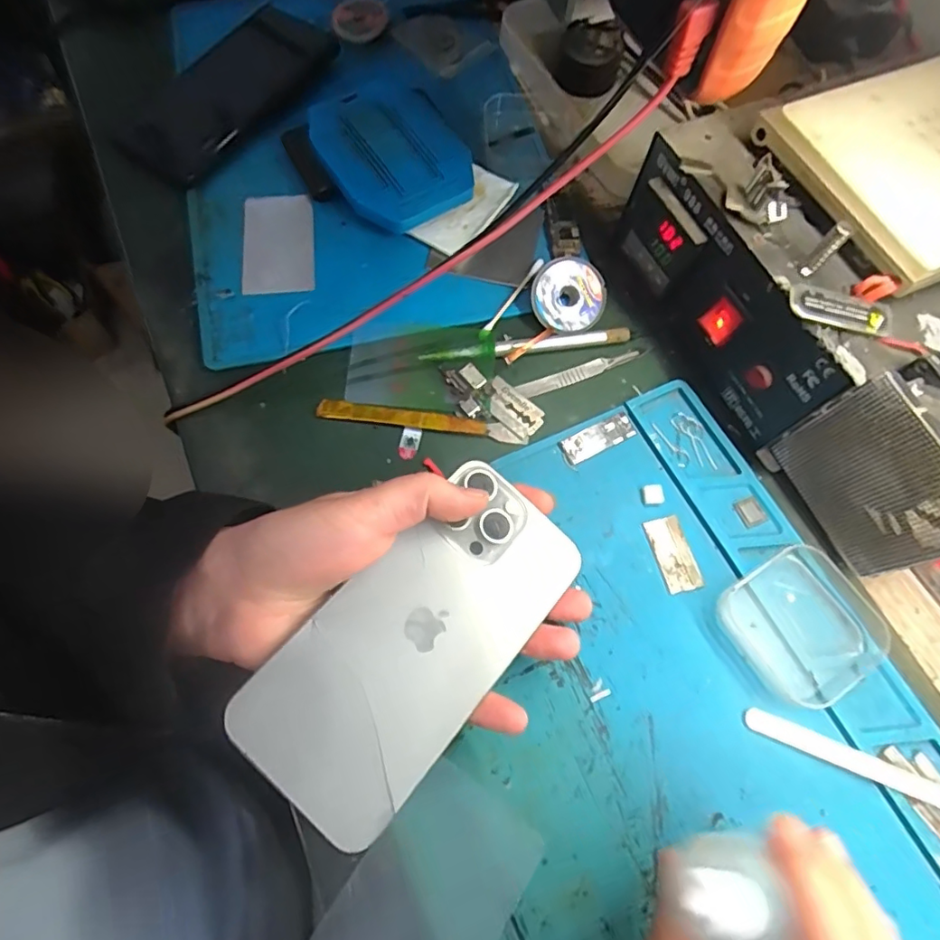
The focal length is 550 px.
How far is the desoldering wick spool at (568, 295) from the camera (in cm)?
33.8
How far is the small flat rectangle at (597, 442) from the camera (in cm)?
31.2
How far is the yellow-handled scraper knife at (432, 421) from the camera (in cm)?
31.4
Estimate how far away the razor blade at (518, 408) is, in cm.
31.9
